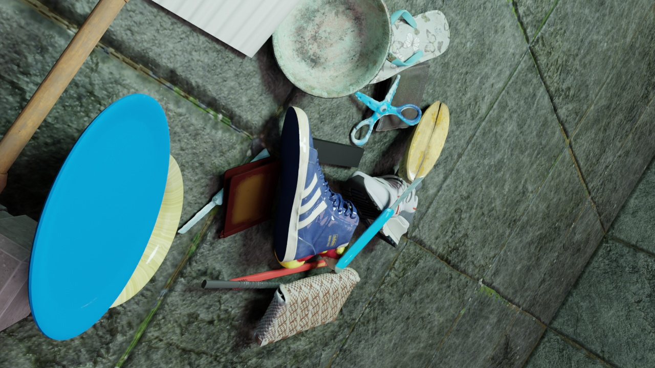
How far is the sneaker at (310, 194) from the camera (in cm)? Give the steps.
Edge pixels: (296, 107), (283, 262)
Real span across the view ≈ 22.8 cm
Apparent span = √((296 − 283)² + (262 − 107)²) = 156 px
Focal length ≈ 470 px
Distance = focal length × real span ÷ apparent span = 470 × 22.8 ÷ 156 = 68.7 cm
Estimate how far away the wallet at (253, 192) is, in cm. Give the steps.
Edge pixels: (278, 158), (220, 237)
Real span across the view ≈ 14.0 cm
Apparent span = √((278 − 220)² + (237 − 158)²) = 98 px
Distance = focal length × real span ÷ apparent span = 470 × 14.0 ÷ 98 = 67.1 cm
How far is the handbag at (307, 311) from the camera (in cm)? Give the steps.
Edge pixels: (256, 342), (357, 272)
Real span across the view ≈ 21.2 cm
Apparent span = √((357 − 256)² + (342 − 272)²) = 123 px
Distance = focal length × real span ÷ apparent span = 470 × 21.2 ÷ 123 = 81.0 cm
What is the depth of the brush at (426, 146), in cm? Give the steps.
Edge pixels: (443, 102), (409, 182)
Real span across the view ≈ 15.5 cm
Apparent span = √((443 − 409)² + (182 − 102)²) = 87 px
Distance = focal length × real span ÷ apparent span = 470 × 15.5 ÷ 87 = 83.7 cm
